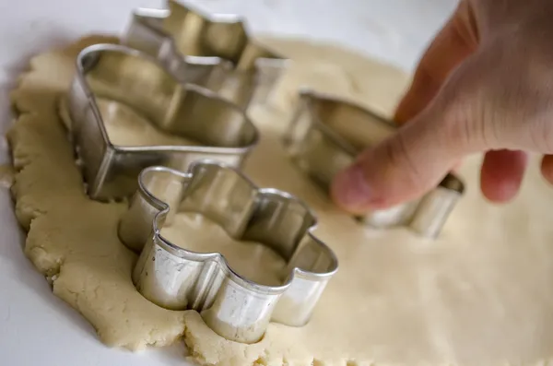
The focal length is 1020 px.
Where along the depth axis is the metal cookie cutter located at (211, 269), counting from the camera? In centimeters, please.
About 23.3 centimeters
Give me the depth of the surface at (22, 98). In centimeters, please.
About 27.3 centimeters
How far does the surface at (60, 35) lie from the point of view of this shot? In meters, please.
About 0.311 meters
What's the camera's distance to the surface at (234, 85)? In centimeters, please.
About 30.6 centimeters
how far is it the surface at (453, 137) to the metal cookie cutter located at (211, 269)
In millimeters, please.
About 71 millimeters
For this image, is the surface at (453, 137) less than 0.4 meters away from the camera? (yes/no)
Yes
